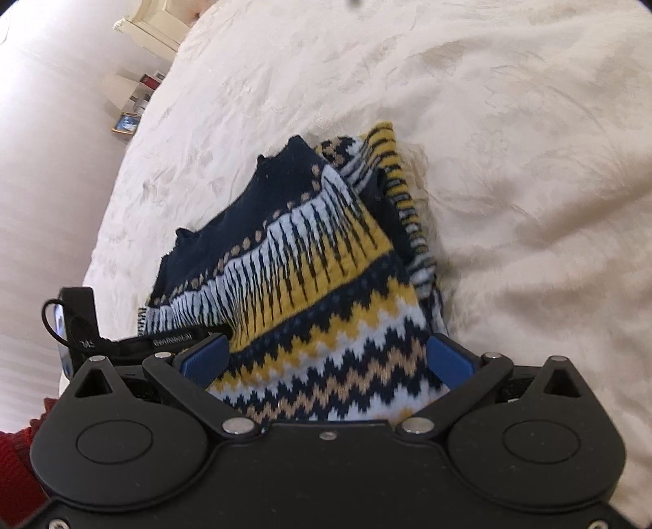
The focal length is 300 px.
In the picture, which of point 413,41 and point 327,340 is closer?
point 327,340

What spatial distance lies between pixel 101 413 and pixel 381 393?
0.491 ft

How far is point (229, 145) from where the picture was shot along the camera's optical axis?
395 mm

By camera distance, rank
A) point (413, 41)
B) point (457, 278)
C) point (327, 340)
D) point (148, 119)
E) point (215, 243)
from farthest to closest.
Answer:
1. point (148, 119)
2. point (215, 243)
3. point (413, 41)
4. point (327, 340)
5. point (457, 278)

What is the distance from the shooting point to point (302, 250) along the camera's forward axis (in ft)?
0.775

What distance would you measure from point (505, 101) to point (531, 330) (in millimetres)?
161

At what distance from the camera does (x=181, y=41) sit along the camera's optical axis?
44.68 inches

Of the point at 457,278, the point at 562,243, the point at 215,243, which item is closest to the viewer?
the point at 562,243

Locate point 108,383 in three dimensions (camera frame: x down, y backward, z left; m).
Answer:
(0.032, -0.064, 0.063)

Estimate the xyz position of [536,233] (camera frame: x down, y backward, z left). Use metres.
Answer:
(-0.021, -0.150, -0.120)

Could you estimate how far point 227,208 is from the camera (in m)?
0.346

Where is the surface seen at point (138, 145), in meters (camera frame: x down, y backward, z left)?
(-0.425, -0.817, 0.661)

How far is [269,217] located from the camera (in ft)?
0.918

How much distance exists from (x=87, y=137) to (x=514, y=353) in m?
2.122

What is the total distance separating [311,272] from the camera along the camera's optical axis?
0.740 feet

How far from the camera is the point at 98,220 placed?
1365 mm

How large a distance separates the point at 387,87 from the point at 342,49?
0.438 feet

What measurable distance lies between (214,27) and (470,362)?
1.295m

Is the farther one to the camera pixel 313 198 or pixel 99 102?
pixel 99 102

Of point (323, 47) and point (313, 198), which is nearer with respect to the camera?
point (313, 198)

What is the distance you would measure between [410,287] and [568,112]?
0.165m

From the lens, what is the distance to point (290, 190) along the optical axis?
0.276 m

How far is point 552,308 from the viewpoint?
134 mm
